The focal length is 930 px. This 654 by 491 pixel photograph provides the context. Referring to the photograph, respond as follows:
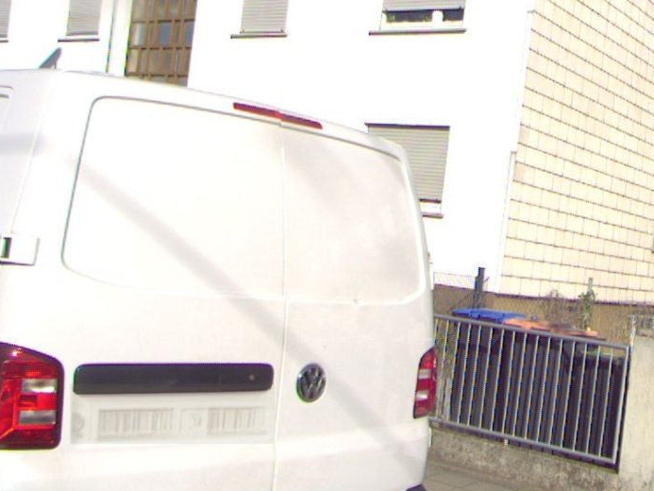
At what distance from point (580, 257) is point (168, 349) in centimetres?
1294

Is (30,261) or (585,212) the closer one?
(30,261)

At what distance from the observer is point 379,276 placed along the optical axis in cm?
358

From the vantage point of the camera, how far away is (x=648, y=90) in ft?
54.1

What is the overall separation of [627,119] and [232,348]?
14.2 meters

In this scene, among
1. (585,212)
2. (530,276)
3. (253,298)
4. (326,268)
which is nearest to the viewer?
(253,298)

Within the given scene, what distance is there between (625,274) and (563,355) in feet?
36.0

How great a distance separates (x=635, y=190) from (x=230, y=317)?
14645mm

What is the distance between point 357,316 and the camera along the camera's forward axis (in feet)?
11.3

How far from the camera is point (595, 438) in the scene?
237 inches

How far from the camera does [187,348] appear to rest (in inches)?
119

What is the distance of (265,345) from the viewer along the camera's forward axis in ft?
10.5

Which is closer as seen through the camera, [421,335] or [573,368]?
[421,335]

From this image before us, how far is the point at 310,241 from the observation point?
3.37 m

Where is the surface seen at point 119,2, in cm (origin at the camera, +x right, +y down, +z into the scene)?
(-392, -456, 1955)

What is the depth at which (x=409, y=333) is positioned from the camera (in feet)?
12.1

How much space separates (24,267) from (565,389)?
436 centimetres

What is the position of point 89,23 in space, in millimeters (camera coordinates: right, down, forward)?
(-4702, -4348, 20532)

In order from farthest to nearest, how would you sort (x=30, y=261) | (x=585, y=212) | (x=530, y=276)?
(x=585, y=212), (x=530, y=276), (x=30, y=261)

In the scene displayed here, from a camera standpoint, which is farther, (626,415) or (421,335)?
(626,415)

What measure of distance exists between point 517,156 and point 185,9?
26.7 ft

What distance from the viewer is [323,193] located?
342 cm

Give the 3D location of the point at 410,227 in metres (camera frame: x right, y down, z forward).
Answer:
(0.34, -0.07, 3.73)
